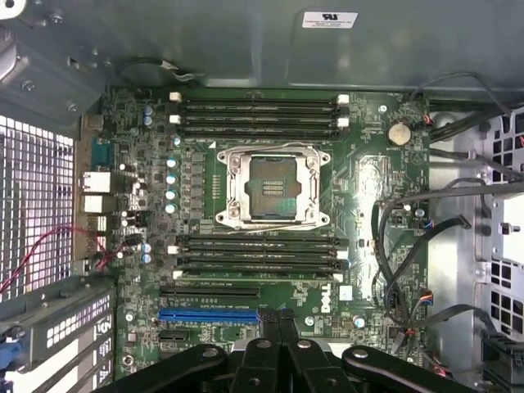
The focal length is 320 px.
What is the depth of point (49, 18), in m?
0.182
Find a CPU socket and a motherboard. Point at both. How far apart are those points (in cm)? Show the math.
CPU socket: at (273, 180), depth ≈ 29.5 cm
Motherboard: at (246, 191), depth ≈ 29.4 cm
Gap across the image ≈ 2.7 cm
Depth gap = 29.5 - 29.4 = 0.1 cm
Straight-line distance = sqrt(gap across the image^2 + depth gap^2) = sqrt(2.7^2 + 0.1^2) = 2.7 cm
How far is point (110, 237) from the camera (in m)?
0.293
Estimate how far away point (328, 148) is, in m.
0.297
